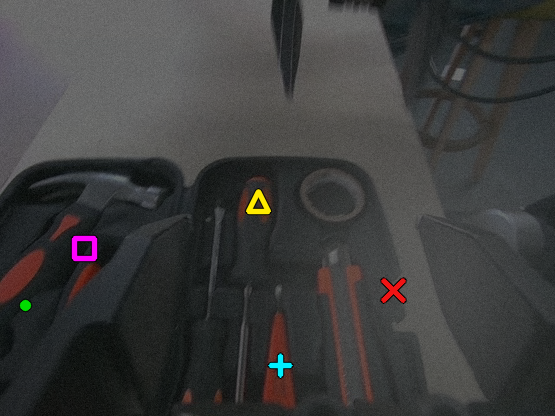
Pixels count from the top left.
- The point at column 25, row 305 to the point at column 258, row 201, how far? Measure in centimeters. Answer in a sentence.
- Measured point to point, the point at column 25, row 305 and the point at column 258, row 201 are 15.2 cm apart.
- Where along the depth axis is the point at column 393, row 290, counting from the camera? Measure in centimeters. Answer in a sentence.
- Seen from the camera, the point at column 393, row 290 lies at a depth of 20.5 cm.
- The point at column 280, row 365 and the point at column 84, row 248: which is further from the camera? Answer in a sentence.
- Of the point at column 280, row 365 and the point at column 84, row 248, the one farther from the camera is the point at column 84, row 248.
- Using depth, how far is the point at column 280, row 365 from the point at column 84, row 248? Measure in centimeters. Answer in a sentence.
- Going straight from the point at column 280, row 365 to the point at column 84, row 248 covers 15.0 cm.
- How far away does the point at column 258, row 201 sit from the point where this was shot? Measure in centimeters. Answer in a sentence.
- The point at column 258, row 201 sits 24.9 cm from the camera.
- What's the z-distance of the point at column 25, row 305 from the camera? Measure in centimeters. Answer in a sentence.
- The camera is separated from the point at column 25, row 305 by 19.2 cm.
